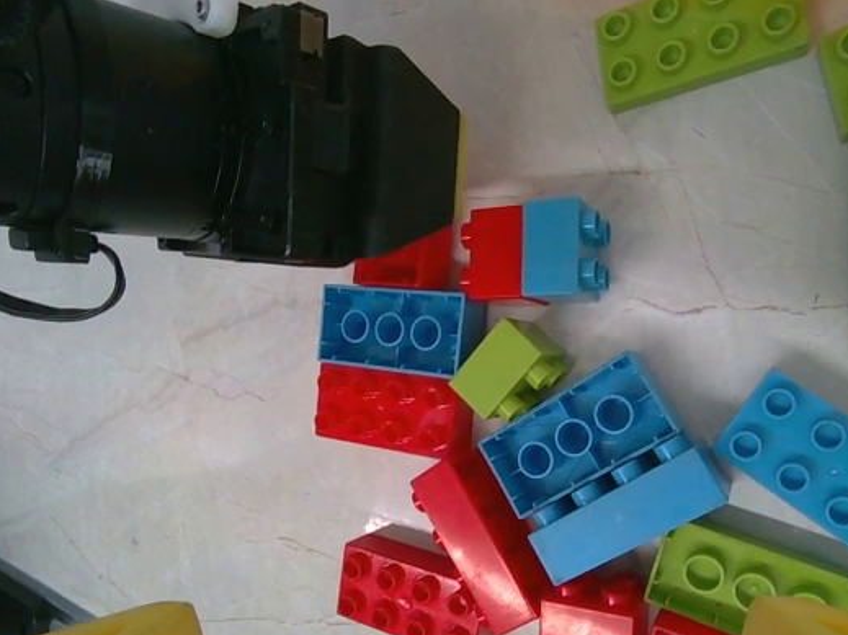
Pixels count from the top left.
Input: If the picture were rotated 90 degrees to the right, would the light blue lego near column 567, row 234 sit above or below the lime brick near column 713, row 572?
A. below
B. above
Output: B
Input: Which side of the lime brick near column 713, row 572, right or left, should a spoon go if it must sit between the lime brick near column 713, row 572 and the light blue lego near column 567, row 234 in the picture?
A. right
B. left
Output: B
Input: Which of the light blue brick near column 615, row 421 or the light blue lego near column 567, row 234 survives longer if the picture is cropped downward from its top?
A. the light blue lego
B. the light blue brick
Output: B
